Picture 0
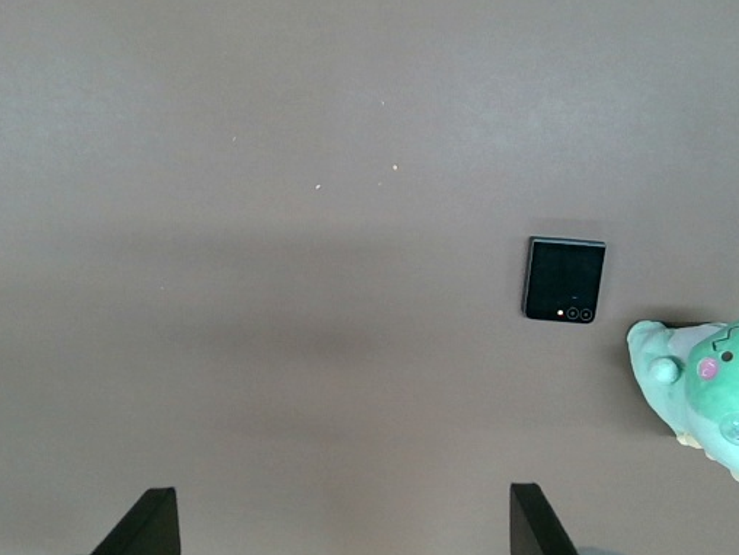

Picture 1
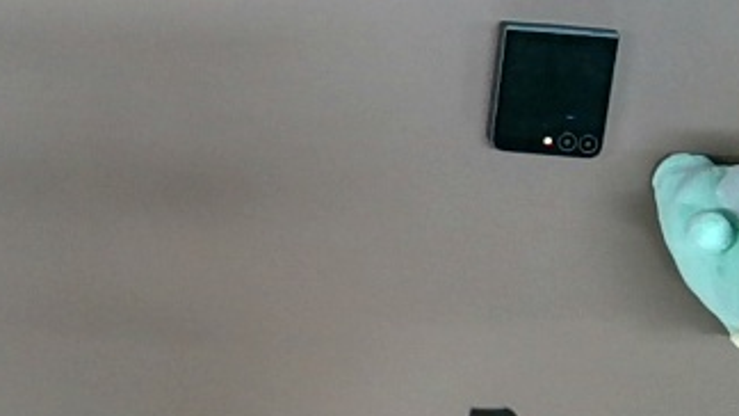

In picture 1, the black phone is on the right.
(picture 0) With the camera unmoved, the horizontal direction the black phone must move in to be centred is left.
